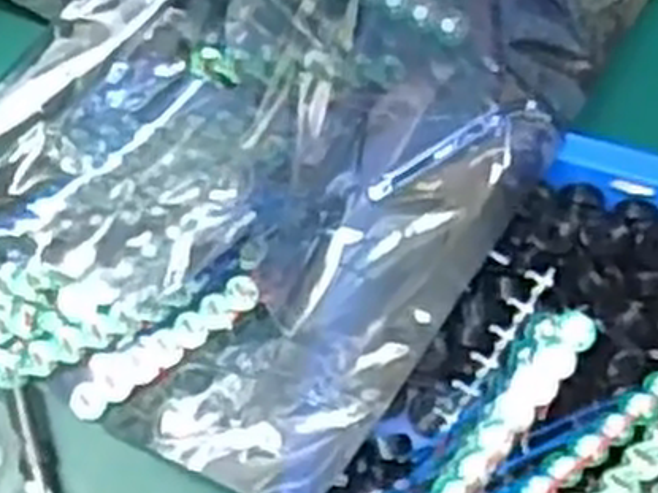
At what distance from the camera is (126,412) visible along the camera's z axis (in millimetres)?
534

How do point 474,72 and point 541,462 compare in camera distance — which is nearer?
point 541,462

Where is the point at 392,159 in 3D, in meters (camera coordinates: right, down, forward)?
(0.028, -0.039, 0.546)

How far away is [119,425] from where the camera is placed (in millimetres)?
533

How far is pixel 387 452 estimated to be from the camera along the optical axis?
527 mm

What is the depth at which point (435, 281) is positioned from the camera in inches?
20.31

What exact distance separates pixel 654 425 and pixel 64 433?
24.8 centimetres

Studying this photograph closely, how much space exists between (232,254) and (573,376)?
0.506ft

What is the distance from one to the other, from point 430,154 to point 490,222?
4.4 centimetres

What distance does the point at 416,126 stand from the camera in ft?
1.80

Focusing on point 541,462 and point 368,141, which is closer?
point 541,462

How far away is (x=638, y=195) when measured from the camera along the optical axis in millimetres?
566

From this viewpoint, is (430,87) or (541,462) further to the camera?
(430,87)

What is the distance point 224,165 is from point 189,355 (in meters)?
0.09

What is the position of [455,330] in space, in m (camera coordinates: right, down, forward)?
(0.056, 0.037, 0.548)

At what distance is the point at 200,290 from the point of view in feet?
1.76

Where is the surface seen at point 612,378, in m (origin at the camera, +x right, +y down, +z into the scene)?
(0.116, 0.054, 0.510)

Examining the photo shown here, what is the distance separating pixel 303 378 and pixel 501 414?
0.08m

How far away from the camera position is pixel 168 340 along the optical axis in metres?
0.54

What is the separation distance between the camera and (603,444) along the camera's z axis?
1.610 feet

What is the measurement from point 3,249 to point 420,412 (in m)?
0.20
